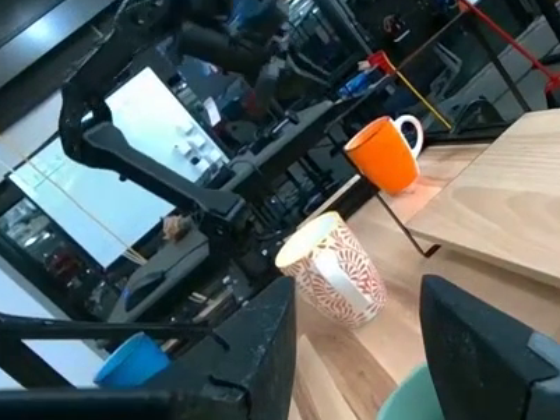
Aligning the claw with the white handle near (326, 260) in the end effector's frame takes 8 millimeters to the left and 137 millimeters down.
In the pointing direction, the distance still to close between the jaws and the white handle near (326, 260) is 303 millimeters.
